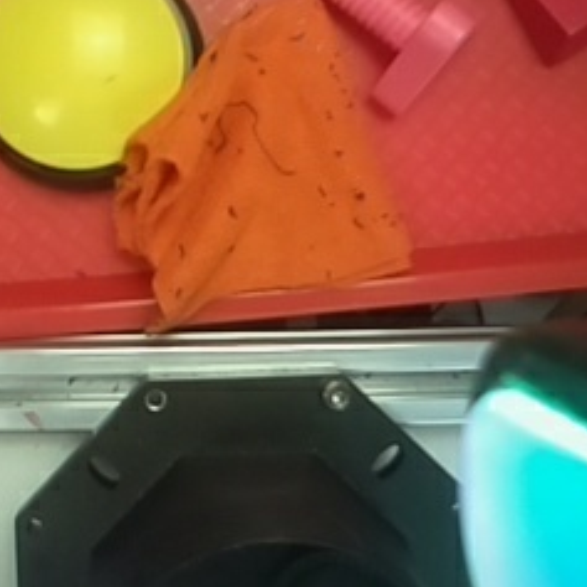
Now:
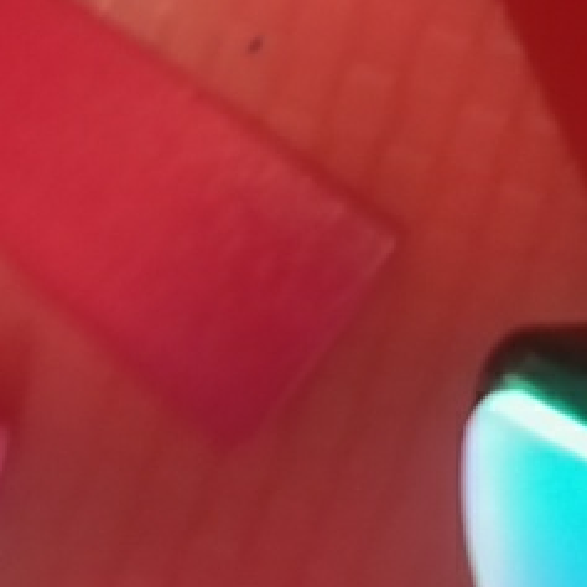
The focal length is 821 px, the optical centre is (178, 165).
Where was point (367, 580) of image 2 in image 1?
[559, 133]
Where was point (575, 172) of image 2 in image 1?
out of view
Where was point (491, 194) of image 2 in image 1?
out of view
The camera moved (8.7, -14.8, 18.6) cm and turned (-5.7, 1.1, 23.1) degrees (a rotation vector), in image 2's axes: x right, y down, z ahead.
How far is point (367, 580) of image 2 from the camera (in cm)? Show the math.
In image 1: (559, 133)
Lens distortion: too large to triangulate
Depth by eye ≈ 10.6 cm
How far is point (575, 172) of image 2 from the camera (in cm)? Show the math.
In image 1: out of view, so can't triangulate
Depth by eye ≈ 10.6 cm
